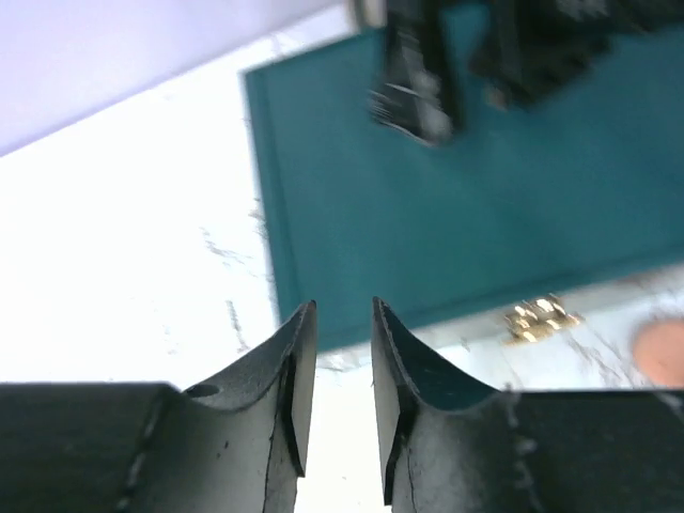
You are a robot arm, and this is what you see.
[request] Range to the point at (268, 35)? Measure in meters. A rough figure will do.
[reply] 0.56 m
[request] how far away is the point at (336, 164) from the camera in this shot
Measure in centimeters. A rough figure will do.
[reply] 29 cm
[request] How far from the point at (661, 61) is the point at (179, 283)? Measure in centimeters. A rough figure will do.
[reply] 47 cm
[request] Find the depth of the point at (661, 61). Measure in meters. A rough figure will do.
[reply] 0.27 m
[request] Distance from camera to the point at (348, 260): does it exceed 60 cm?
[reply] no
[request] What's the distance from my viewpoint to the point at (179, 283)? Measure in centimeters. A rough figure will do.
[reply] 48 cm
